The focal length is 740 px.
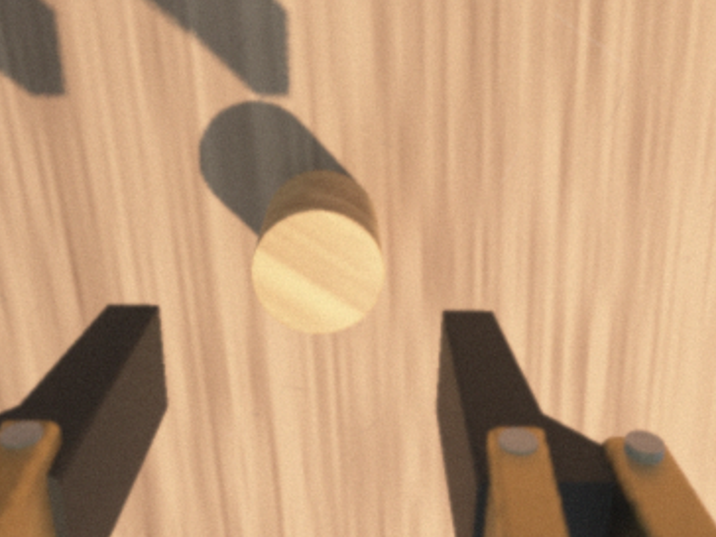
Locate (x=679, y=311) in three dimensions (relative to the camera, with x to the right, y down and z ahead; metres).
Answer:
(0.097, 0.013, 0.221)

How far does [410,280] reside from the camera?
0.215 m

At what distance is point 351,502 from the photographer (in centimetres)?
24.4

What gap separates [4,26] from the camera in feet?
0.612

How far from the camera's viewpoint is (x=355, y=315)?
178 millimetres

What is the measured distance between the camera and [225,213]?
206 mm

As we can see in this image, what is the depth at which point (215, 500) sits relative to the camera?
0.796ft

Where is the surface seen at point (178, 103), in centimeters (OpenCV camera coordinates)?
(-4.7, -4.4, 19.5)

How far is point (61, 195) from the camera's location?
0.668 feet

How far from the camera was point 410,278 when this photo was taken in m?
0.215
